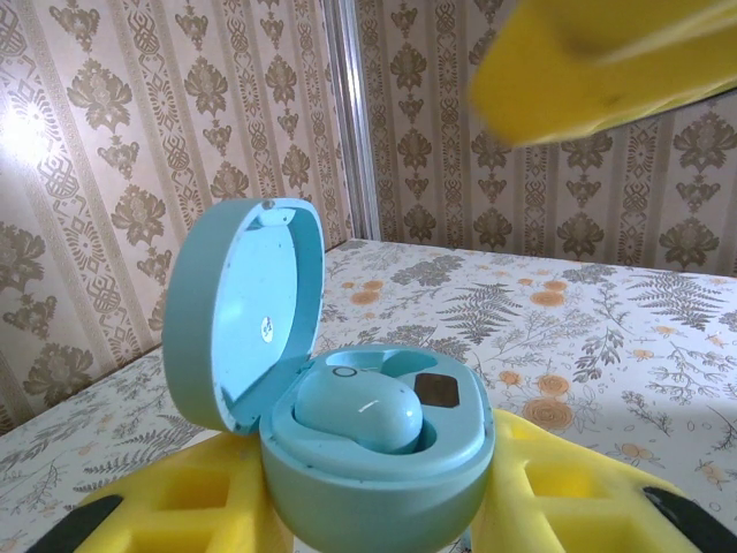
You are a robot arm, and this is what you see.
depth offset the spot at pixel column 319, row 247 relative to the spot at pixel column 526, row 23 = 2.0 cm
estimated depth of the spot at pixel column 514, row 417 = 8.3 cm
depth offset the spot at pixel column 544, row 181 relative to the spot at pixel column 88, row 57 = 22.3 cm
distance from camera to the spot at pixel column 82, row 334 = 49.8 cm
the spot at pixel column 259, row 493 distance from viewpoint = 6.4 cm
